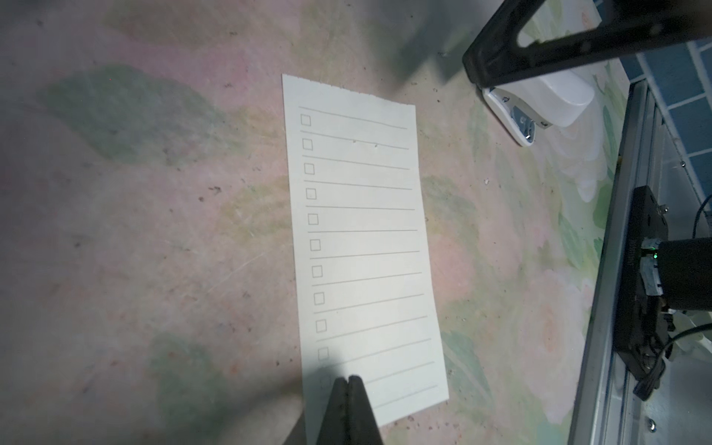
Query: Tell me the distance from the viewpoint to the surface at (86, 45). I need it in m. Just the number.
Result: 0.072
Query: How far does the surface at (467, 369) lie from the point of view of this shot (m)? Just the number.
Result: 0.128
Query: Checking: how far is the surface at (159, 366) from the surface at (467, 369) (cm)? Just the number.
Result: 13.1
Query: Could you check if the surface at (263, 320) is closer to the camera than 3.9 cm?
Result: no
